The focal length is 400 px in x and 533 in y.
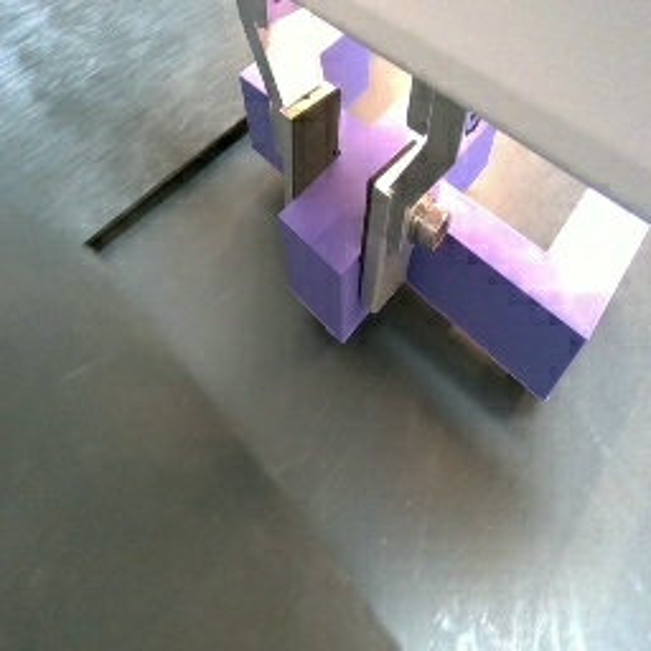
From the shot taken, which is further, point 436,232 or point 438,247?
point 438,247

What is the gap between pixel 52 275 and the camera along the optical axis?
150mm

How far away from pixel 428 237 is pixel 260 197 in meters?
0.110

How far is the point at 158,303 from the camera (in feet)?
0.583

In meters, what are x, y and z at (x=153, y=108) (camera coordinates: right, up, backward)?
(-0.084, 0.085, -0.203)

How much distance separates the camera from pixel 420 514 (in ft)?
0.422

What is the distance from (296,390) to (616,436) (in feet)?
0.372

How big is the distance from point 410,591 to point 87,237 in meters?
0.180

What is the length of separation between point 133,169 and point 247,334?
0.094 metres

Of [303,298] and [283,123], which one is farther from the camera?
[303,298]

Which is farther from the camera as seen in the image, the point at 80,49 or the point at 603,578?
the point at 80,49

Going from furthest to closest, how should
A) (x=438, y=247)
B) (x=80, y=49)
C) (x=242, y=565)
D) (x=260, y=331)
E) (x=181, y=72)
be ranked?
(x=181, y=72) > (x=80, y=49) > (x=260, y=331) > (x=438, y=247) > (x=242, y=565)

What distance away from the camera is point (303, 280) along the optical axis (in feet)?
0.507

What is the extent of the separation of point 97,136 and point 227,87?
0.071 meters

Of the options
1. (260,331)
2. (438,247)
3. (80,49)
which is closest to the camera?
(438,247)

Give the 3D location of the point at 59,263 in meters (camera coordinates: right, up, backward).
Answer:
(-0.105, 0.020, -0.161)

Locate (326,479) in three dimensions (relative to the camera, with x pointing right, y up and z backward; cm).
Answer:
(0.3, -3.9, -13.6)

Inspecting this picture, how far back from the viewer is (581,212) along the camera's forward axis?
0.139 metres

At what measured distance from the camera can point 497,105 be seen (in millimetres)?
64

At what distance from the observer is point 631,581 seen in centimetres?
11.7

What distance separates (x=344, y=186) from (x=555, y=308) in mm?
78

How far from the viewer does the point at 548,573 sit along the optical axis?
0.119 meters

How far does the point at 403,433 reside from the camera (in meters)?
0.142
